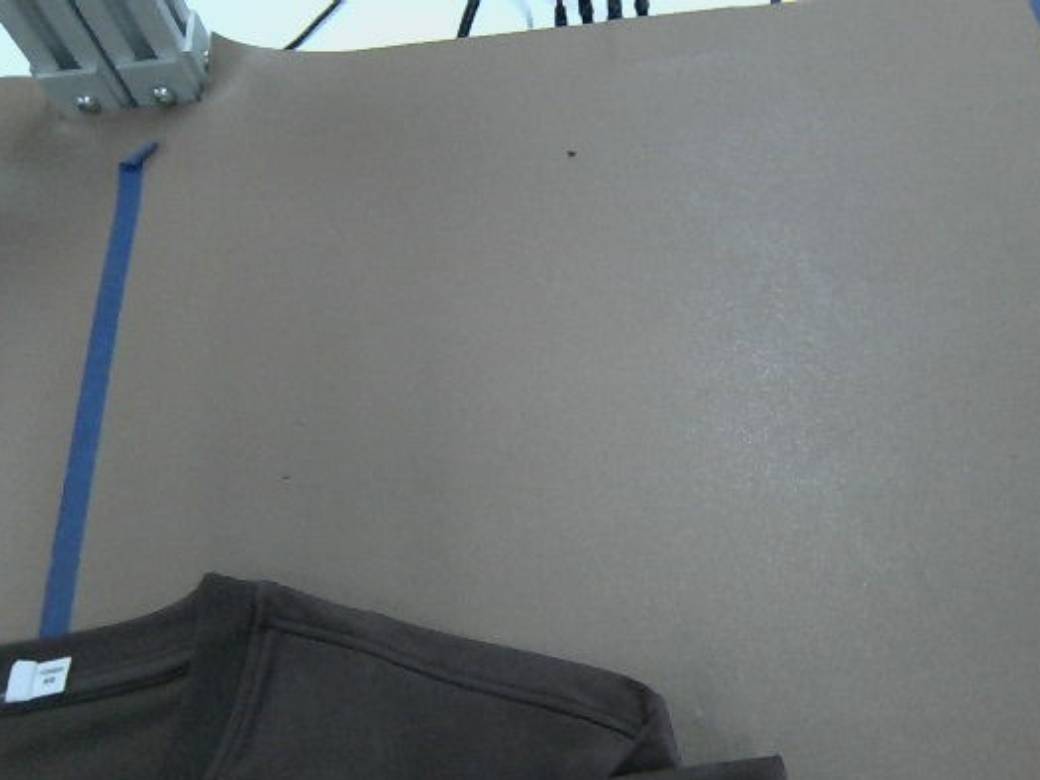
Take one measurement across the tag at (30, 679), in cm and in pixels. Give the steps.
Real size ≈ 1.9 cm
Edges: (8, 681), (65, 678)
Apparent size = √((65 − 8)² + (681 − 678)²) = 57 px
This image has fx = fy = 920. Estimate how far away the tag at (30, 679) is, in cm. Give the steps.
Distance from the camera = focal length × real size ÷ apparent size = 920 × 1.9 ÷ 57 = 30.7 cm
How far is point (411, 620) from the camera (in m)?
0.297
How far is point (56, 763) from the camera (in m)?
0.278
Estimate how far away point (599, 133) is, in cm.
38.8
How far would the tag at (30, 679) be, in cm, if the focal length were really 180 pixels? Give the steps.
Distance from the camera = focal length × real size ÷ apparent size = 180 × 1.9 ÷ 57 = 6.0 cm
